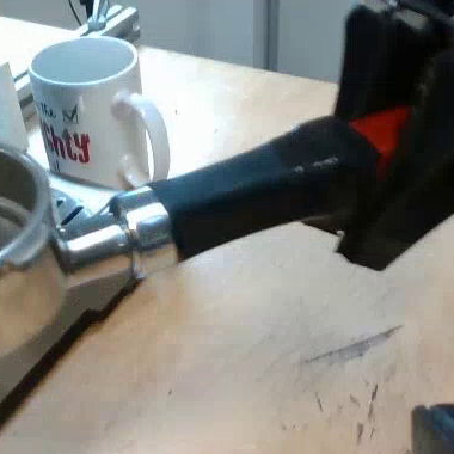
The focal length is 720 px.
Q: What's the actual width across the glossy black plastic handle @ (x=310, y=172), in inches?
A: 1.0 inches wide.
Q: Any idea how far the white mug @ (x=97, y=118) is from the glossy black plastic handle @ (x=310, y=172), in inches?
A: Straight line: 12.7 inches.
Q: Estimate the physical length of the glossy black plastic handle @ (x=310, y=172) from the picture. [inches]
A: close to 2.6 inches
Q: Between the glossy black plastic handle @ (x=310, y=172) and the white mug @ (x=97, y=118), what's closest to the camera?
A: The closer one is the glossy black plastic handle.
